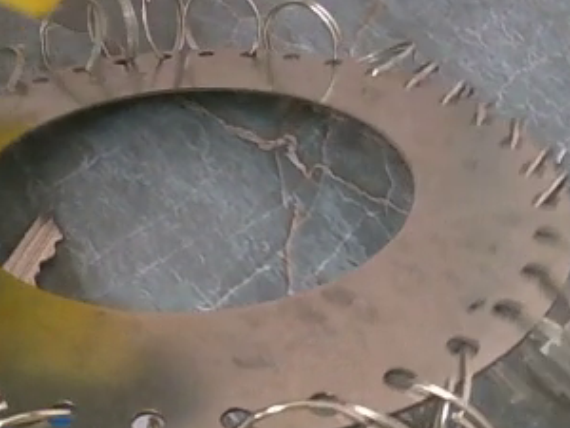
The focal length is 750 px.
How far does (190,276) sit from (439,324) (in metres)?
0.065

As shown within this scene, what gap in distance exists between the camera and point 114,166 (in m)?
0.185

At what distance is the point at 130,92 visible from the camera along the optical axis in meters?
0.191

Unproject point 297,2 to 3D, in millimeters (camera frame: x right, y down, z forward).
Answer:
(3, -61, 225)

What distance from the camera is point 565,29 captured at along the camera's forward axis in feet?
0.763

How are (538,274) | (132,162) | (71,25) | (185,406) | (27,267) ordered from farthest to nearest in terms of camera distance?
(71,25)
(132,162)
(27,267)
(538,274)
(185,406)

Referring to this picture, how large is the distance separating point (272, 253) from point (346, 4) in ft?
0.296

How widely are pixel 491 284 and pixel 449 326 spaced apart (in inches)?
0.55

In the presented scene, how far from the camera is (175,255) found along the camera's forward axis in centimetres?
17.3

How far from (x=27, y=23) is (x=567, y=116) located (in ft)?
0.494

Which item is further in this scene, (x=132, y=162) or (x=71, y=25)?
(x=71, y=25)

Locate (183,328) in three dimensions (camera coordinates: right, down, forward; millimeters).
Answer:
(-18, 20, 126)

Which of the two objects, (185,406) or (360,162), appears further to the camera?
(360,162)

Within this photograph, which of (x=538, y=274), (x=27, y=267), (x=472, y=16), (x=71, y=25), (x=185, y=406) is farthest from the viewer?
(x=472, y=16)

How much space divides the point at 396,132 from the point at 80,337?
92 mm

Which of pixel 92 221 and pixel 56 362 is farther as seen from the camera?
pixel 92 221

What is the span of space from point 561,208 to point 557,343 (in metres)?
0.036

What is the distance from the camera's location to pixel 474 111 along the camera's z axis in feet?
0.603

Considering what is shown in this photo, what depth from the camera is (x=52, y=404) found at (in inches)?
4.18

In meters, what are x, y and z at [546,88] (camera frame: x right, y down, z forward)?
(0.070, -0.033, 0.218)

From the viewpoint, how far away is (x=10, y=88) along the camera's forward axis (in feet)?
0.613

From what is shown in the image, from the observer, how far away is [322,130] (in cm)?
20.0

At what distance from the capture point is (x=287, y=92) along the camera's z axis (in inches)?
7.60
